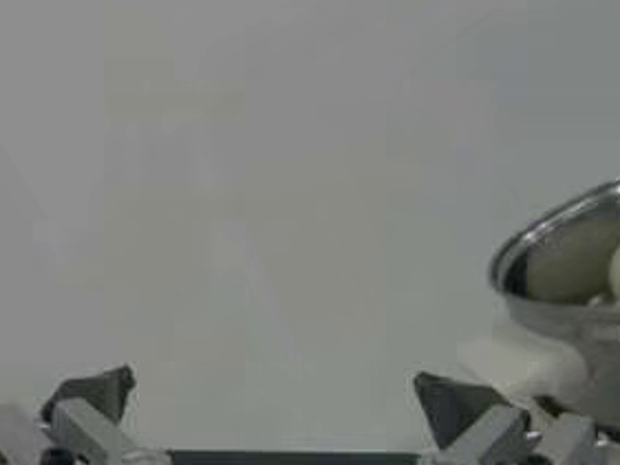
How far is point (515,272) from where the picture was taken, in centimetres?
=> about 49.3 cm
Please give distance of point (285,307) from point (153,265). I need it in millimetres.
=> about 136 mm
